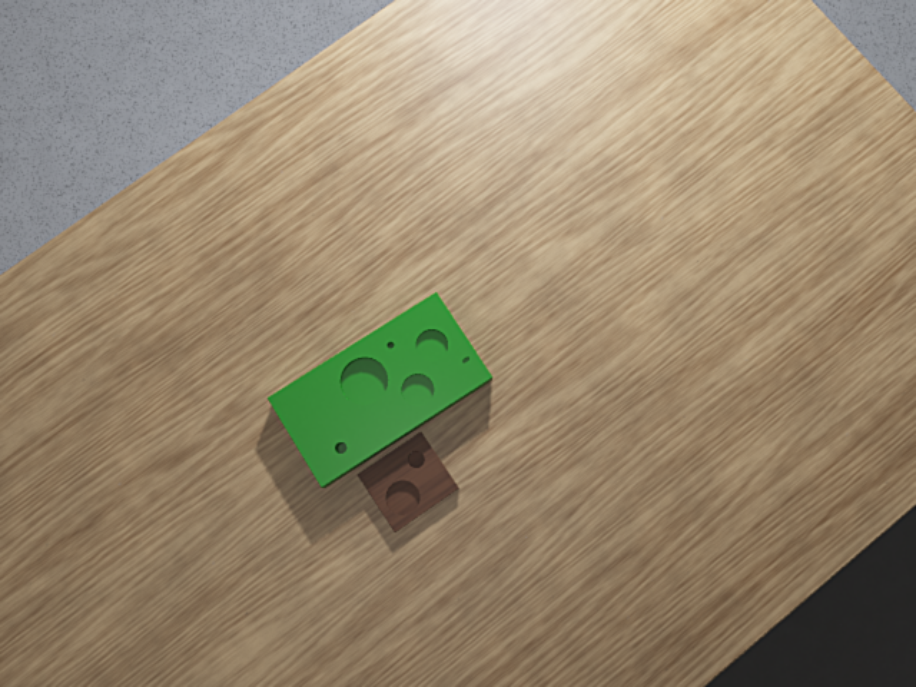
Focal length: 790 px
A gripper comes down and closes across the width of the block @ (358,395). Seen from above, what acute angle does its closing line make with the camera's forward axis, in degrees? roughly 33°
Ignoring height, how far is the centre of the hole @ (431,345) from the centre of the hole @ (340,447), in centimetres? roughly 13.3 cm
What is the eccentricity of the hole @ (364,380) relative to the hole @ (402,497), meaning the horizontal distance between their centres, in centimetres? roughly 11.8 cm
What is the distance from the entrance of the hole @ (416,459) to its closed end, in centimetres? roughly 0.9 cm
